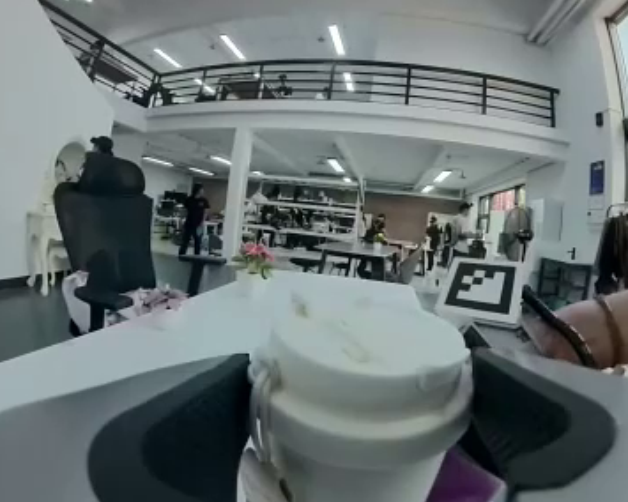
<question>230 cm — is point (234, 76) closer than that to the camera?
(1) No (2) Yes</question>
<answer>(1)</answer>
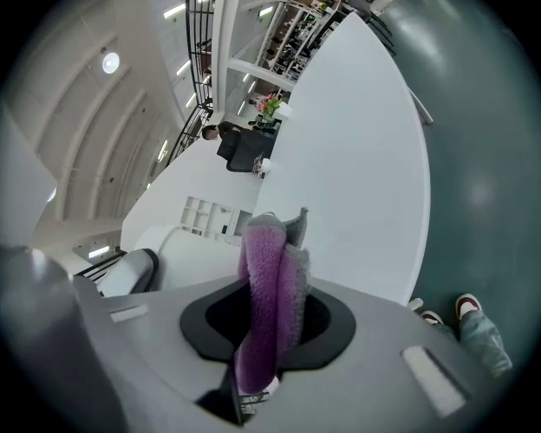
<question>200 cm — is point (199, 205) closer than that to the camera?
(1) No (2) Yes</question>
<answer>(1)</answer>
